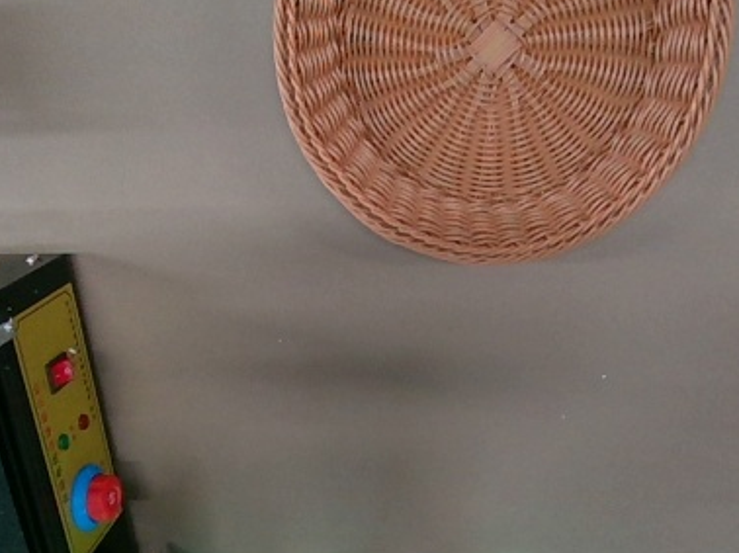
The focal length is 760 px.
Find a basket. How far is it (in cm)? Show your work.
Position in the image: (503, 75)
Endpoints: (278, 84), (722, 84)
Span in the image = 722 - 278 = 444 px
True span ≈ 29.1 cm
Depth = focal length · true span / span in the image = 760 · 29.1 / 444 = 49.8 cm
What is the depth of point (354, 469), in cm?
69.5
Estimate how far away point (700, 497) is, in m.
0.670
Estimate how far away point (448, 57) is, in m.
0.533
